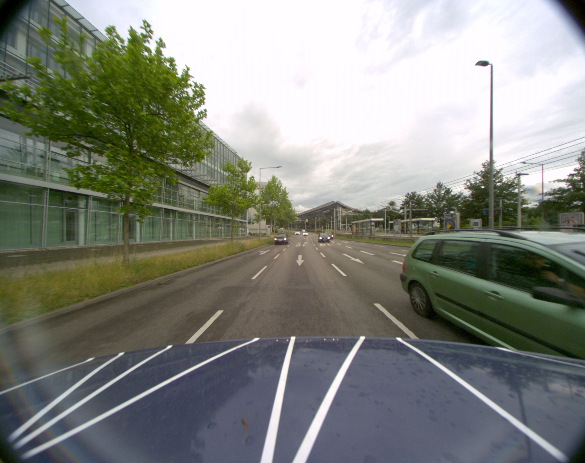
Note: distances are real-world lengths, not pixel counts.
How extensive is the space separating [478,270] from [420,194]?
219 feet

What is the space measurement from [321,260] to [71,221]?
19.4 m

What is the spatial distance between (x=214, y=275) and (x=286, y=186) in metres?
30.5

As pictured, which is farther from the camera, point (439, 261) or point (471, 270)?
point (439, 261)

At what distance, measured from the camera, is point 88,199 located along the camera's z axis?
15851 mm

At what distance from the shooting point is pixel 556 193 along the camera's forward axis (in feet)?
90.8

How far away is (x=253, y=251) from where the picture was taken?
1965cm

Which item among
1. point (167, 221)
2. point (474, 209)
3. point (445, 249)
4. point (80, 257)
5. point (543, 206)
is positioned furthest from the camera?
point (474, 209)

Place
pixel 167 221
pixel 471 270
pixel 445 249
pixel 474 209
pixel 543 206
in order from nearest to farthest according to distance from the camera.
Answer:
1. pixel 471 270
2. pixel 445 249
3. pixel 167 221
4. pixel 543 206
5. pixel 474 209

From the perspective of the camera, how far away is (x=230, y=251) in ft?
51.0

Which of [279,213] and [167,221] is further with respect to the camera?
[279,213]

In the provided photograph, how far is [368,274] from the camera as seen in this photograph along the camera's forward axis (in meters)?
8.20

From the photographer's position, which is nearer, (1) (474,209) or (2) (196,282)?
(2) (196,282)

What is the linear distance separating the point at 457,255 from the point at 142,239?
25313mm

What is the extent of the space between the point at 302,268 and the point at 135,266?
22.6 ft

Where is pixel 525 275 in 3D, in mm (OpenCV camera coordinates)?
(3592, 638, 3187)

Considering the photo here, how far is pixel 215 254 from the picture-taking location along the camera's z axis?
13.6 metres

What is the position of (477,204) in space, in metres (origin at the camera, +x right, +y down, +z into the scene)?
(32.02, -5.03, 35.89)

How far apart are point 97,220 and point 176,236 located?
877cm

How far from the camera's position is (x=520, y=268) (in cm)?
328

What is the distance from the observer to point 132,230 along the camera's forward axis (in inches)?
838

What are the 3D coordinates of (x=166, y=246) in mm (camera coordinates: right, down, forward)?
(-12438, 1219, 20072)

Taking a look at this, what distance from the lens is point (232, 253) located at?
15.4 meters
